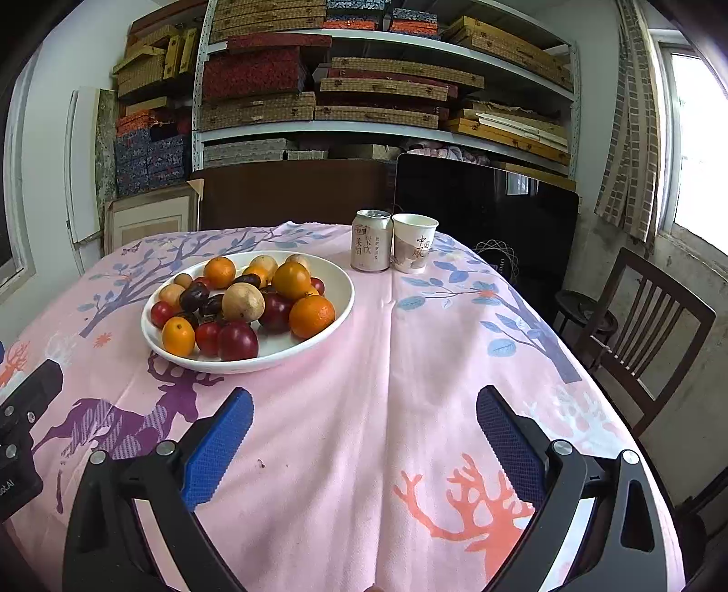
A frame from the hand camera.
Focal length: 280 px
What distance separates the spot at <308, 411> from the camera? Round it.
Approx. 0.21 metres.

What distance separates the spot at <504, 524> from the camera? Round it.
Approx. 0.13 metres.

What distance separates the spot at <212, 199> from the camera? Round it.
Approx. 1.06 metres.

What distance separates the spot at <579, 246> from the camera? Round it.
Approx. 1.17 metres.

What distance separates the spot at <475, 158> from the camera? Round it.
Approx. 1.17 metres.

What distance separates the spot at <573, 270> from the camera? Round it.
Approx. 1.22 metres.

